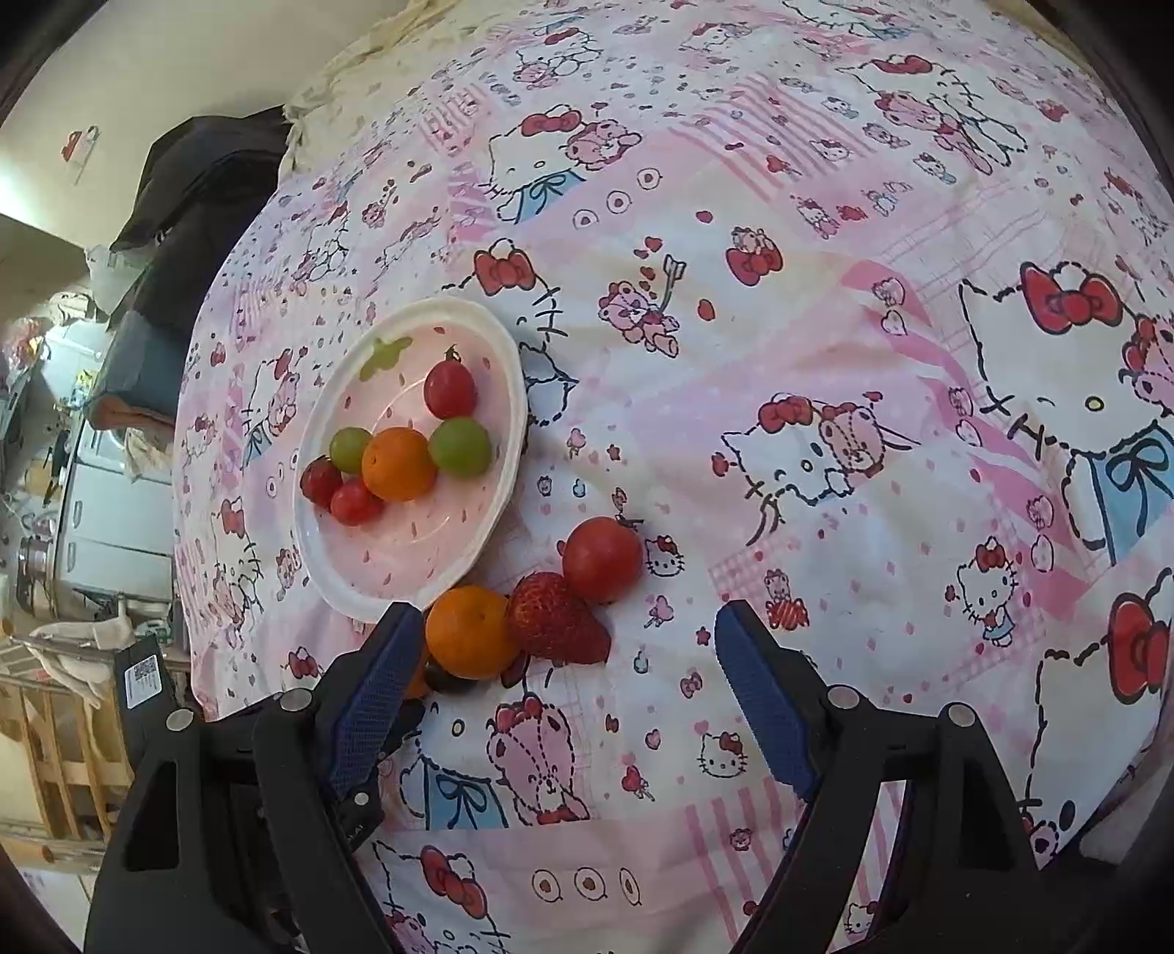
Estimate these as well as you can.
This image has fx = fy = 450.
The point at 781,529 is 0.0 centimetres above the work surface.
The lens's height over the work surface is 16.0 centimetres.
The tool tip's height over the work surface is 4.0 centimetres.
